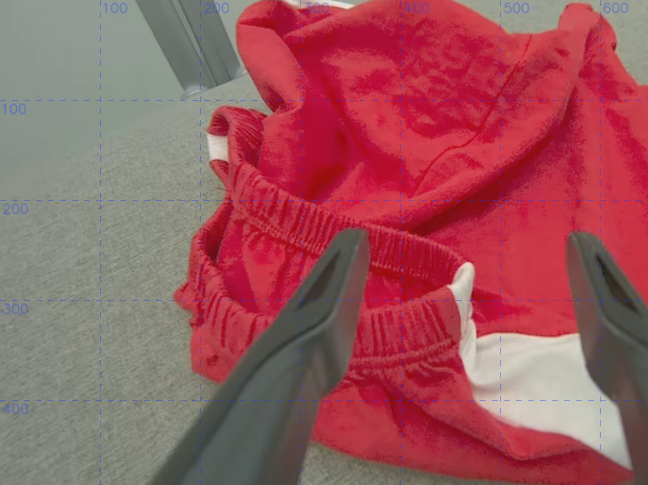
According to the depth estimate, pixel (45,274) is 0.257 m from the camera.
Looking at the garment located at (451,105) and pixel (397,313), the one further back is the garment located at (451,105).
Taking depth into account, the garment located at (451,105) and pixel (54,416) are 0.192 m apart.
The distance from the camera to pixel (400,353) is 0.145 m.
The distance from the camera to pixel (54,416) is 0.201 m.
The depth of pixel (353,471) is 0.157 m.
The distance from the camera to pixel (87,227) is 0.275 m.
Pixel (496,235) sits 0.190 m from the camera.
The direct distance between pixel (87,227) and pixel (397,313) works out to 0.192 m.
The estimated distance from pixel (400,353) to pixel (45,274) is 0.185 m.
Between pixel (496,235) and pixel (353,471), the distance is 0.100 m.
